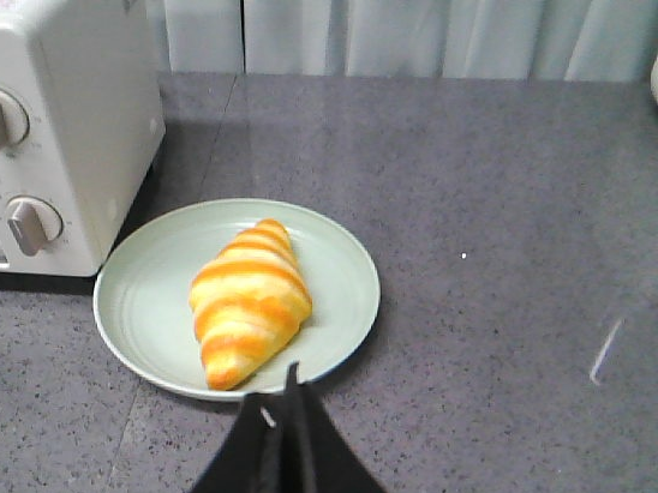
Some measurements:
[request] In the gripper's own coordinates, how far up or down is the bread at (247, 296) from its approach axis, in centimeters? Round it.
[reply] For the arm to point straight at the bread at (247, 296), its up/down shift in the gripper's own frame is 7 cm down.
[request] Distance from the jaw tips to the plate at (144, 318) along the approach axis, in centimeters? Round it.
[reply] 28 cm ahead.
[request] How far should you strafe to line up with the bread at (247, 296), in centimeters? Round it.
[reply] 2 cm to the left, more or less.
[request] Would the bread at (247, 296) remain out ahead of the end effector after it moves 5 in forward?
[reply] Yes.
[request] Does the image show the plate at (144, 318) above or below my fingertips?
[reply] In the image, the plate at (144, 318) is above the fingertips.
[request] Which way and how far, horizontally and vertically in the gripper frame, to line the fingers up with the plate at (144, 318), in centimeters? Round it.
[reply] Move the gripper 9 cm to the left and 10 cm down.
